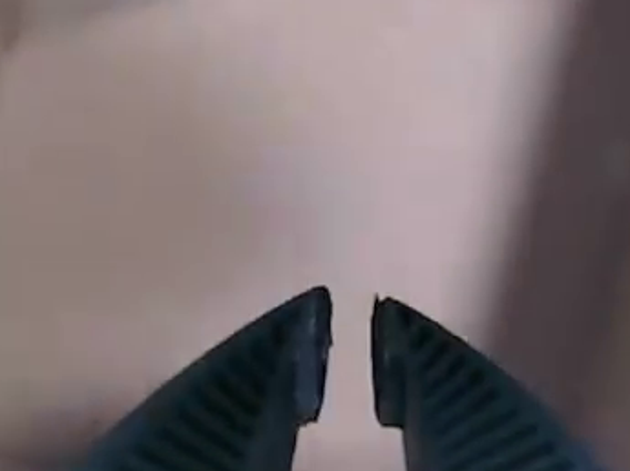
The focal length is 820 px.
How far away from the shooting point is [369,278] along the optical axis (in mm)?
187

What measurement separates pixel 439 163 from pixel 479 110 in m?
0.016

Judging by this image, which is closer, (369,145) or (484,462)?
(484,462)

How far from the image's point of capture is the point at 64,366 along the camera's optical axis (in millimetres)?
191

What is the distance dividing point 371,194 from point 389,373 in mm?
78

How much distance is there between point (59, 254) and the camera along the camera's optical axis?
19.4 centimetres

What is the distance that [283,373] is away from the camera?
112 mm

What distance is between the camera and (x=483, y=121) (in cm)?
18.8

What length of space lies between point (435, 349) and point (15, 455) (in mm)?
116

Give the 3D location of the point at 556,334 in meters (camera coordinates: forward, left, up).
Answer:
(0.182, -0.055, -0.023)

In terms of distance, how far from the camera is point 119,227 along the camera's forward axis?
193 millimetres

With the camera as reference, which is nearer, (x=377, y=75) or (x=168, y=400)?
(x=168, y=400)

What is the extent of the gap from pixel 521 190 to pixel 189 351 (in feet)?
0.275

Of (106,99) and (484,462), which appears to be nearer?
(484,462)

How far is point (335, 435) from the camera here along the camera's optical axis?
0.184 metres

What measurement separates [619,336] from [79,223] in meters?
0.124

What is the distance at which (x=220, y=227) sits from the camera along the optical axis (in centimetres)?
19.1

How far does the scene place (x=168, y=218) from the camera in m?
0.192

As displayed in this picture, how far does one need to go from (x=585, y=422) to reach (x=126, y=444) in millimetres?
117

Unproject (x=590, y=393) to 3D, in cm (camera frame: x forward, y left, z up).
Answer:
(18.0, -6.2, -3.6)

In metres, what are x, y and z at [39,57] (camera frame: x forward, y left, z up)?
(0.198, 0.063, 0.041)
